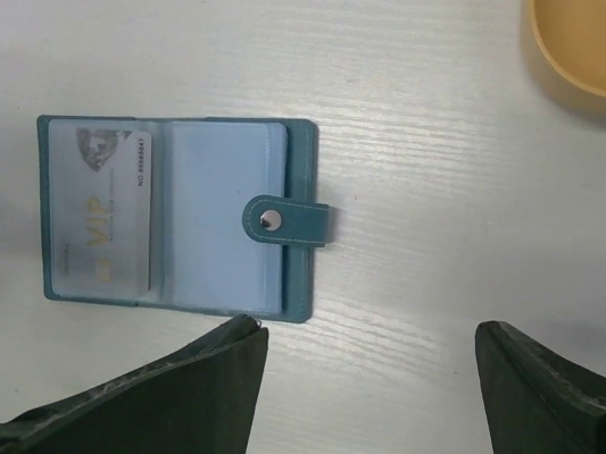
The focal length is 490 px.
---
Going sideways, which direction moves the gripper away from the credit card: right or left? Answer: Right
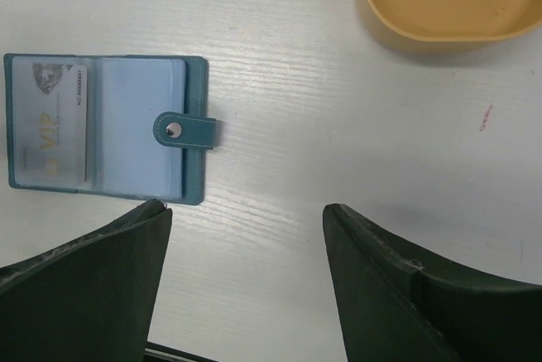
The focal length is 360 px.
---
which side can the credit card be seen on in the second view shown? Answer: Left
